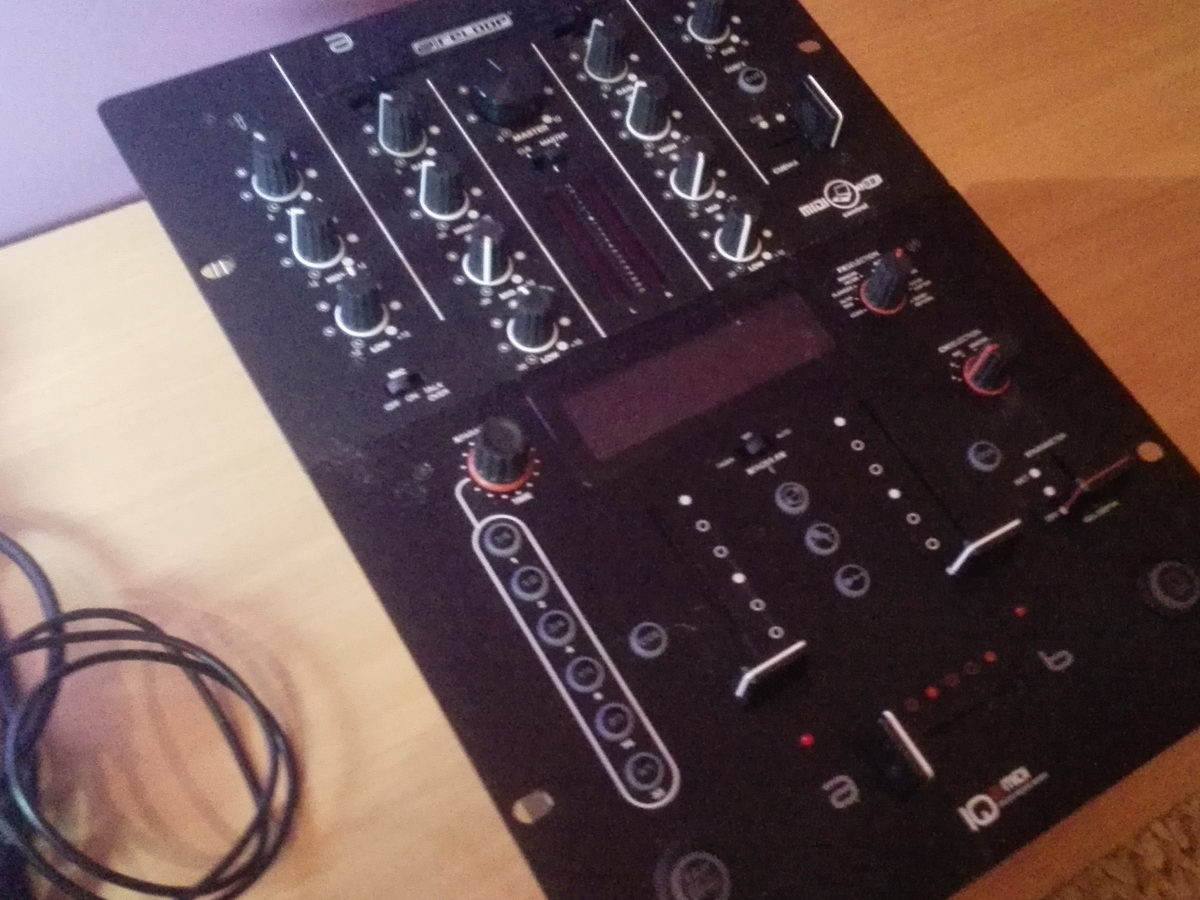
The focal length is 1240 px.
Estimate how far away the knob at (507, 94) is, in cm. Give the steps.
Opposite edges: (476, 112), (538, 79)
True size: about 2.5 cm
Size in pixels = sqrt((538 - 476)^2 + (112 - 79)^2) = 70 px
Depth = focal length * true size / size in pixels = 1240 * 2.5 / 70 = 44.3 cm
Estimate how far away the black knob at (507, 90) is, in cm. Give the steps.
Opposite edges: (478, 114), (540, 83)
True size: about 2.5 cm
Size in pixels = sqrt((540 - 478)^2 + (114 - 83)^2) = 69 px
Depth = focal length * true size / size in pixels = 1240 * 2.5 / 69 = 44.9 cm
